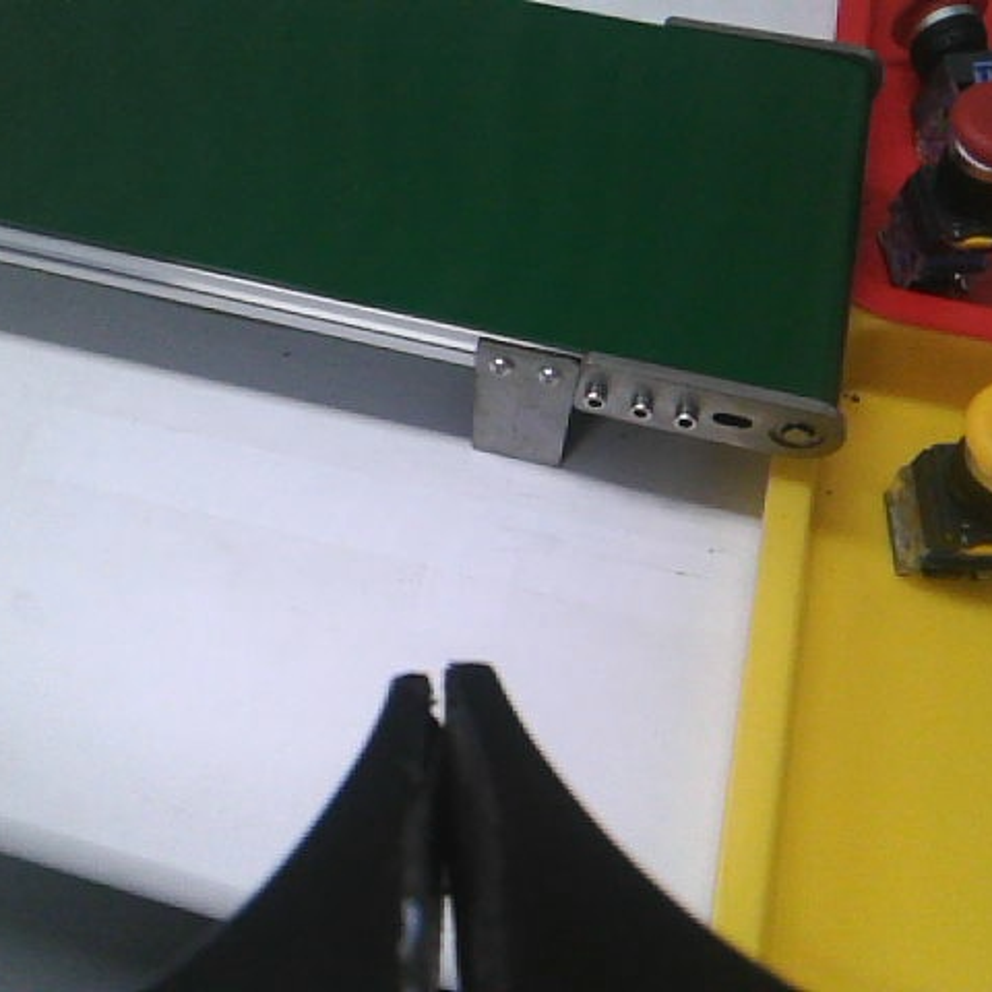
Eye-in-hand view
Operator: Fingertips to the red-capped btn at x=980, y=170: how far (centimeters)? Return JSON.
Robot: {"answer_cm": 32}
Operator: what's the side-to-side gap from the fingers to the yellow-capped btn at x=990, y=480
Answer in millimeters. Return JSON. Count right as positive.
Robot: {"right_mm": 153}
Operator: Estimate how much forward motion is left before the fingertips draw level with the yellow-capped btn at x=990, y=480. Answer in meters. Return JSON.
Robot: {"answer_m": 0.17}
